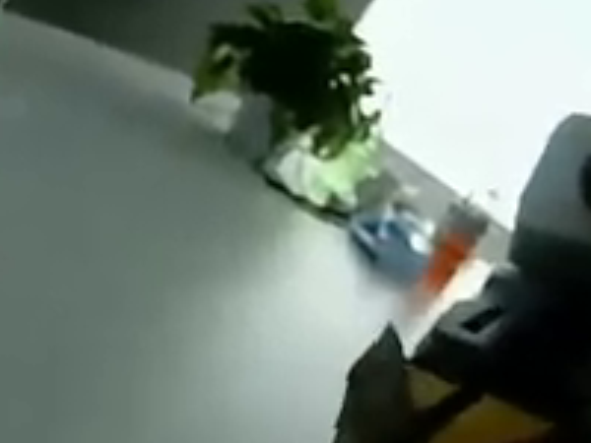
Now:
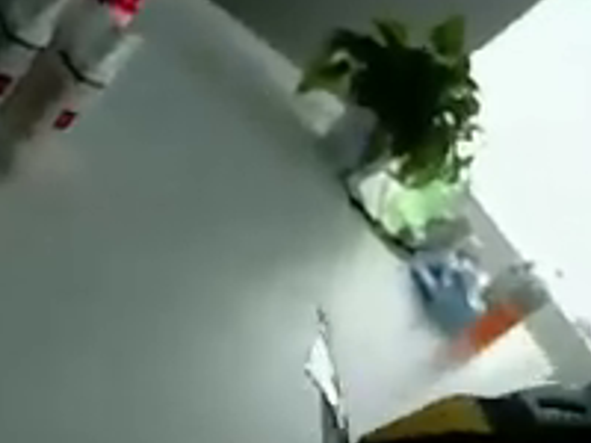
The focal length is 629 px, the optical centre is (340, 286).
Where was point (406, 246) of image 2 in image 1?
[338, 213]
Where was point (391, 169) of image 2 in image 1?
[303, 145]
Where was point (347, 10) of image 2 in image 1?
[218, 7]
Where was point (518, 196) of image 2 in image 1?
[440, 139]
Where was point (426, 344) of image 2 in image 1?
[381, 299]
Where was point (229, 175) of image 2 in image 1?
[135, 190]
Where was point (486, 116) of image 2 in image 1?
[379, 68]
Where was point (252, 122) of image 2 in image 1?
[152, 138]
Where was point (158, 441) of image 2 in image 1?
out of view
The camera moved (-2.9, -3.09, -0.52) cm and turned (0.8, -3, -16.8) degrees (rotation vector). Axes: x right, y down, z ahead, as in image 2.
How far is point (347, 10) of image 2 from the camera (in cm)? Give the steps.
In image 1: (218, 7)
Lens distortion: too large to triangulate
Depth ≈ 275.7 cm
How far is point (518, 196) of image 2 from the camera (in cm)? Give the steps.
In image 1: (440, 139)
Lens distortion: too large to triangulate
Depth ≈ 253.8 cm
